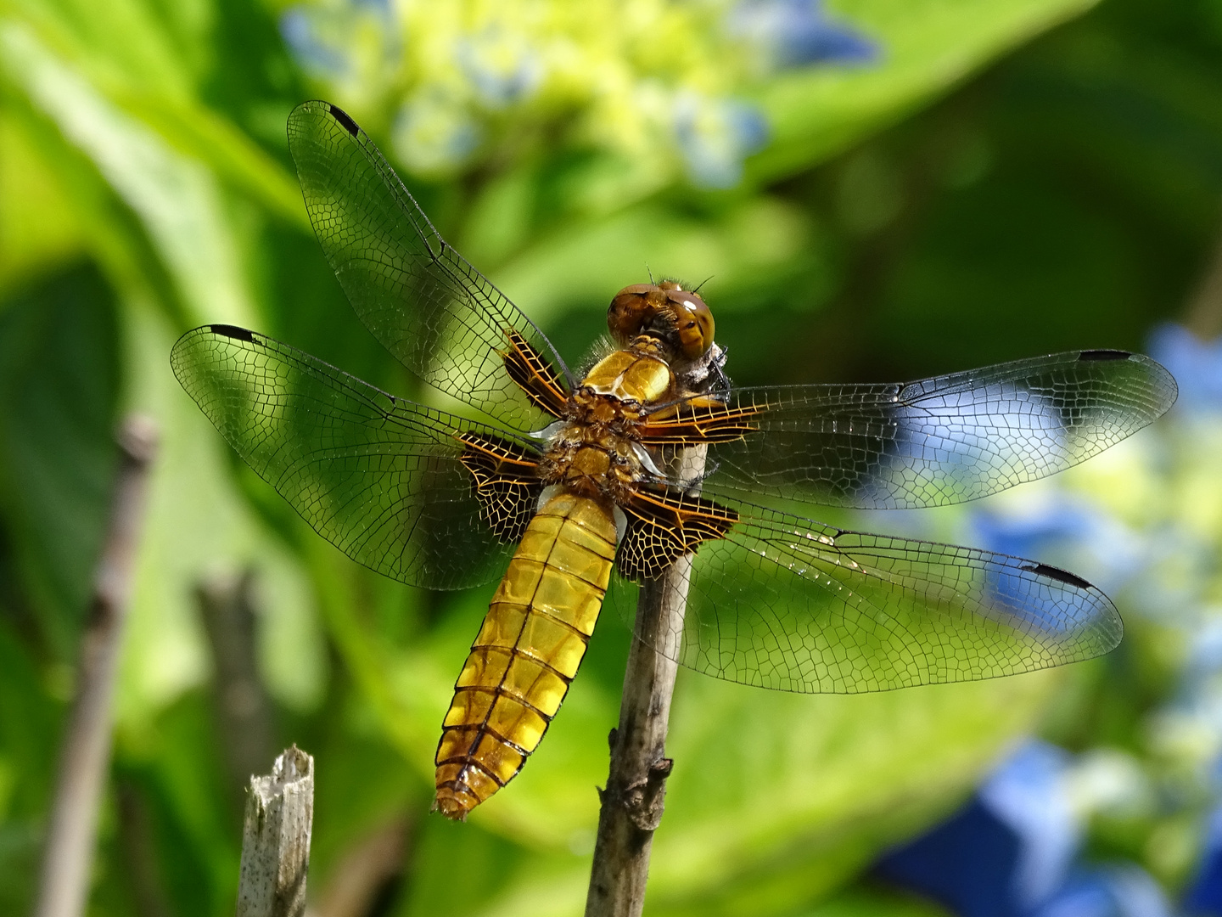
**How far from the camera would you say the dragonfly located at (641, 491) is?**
140 mm

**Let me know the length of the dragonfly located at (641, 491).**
66 mm

